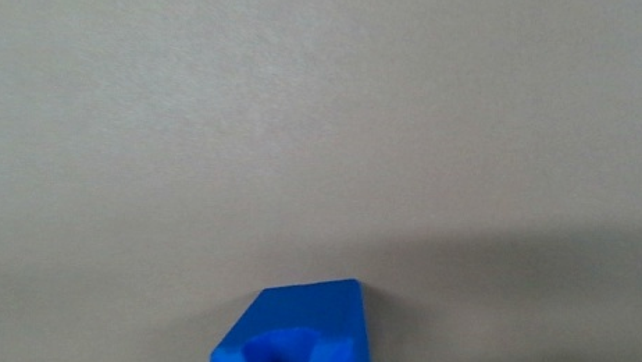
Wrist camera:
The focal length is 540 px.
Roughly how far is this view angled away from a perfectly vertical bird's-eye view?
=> 6°
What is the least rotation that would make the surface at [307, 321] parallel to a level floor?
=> 89°
